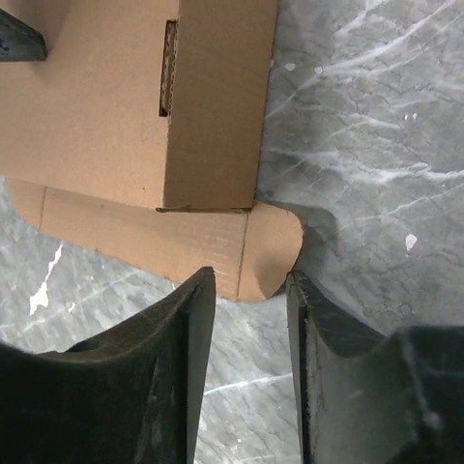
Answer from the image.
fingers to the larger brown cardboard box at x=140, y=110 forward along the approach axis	3 centimetres.
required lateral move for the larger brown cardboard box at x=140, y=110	Left.
